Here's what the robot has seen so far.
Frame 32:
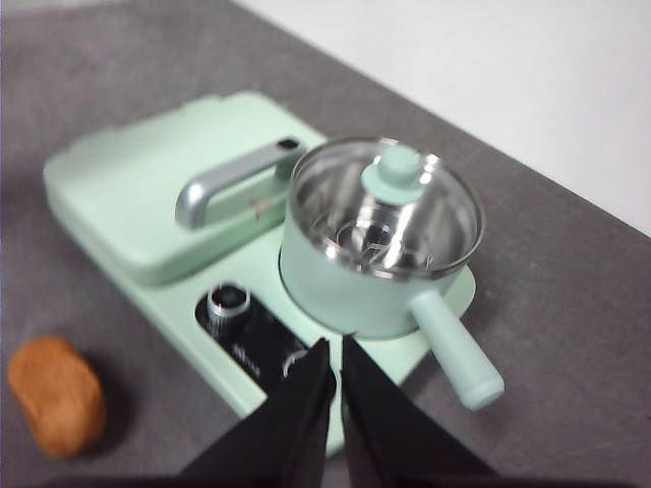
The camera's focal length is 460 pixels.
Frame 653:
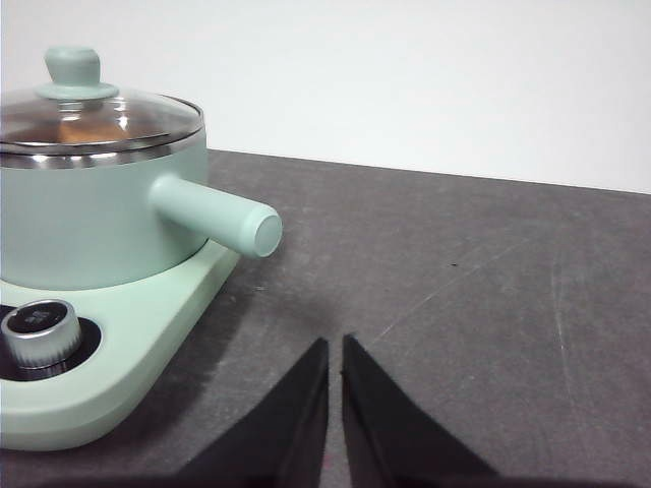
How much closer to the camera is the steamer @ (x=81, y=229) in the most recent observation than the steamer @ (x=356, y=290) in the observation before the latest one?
6.1 cm

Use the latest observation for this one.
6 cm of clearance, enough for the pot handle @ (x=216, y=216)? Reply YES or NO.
YES

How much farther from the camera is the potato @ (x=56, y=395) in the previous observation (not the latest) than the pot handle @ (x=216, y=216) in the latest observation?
5.5 cm

